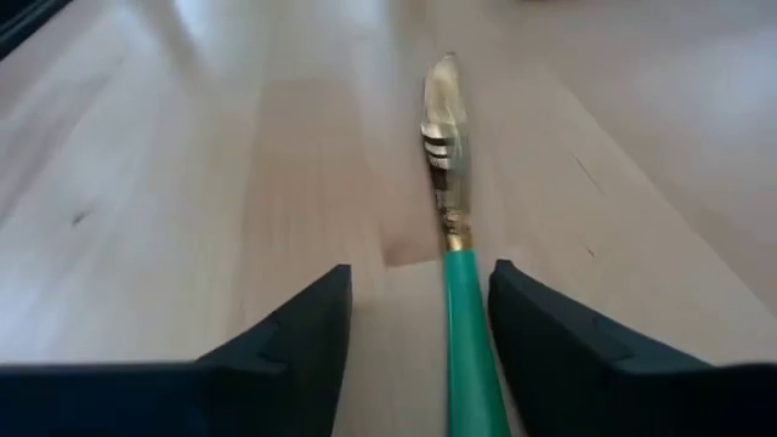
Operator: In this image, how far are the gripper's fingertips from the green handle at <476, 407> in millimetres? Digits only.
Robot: 35
